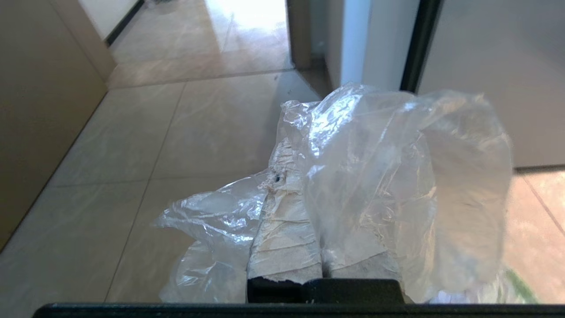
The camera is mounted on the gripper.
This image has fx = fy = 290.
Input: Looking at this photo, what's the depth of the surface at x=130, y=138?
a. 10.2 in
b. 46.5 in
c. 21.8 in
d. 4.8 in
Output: b
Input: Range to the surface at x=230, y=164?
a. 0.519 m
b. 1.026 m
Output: b
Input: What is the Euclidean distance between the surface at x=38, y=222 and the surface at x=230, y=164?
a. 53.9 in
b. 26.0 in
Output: b
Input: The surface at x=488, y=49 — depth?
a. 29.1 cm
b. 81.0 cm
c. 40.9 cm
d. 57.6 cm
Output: d
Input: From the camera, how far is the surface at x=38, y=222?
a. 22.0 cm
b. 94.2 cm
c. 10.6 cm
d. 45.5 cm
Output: b
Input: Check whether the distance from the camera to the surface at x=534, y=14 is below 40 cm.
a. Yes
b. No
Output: b
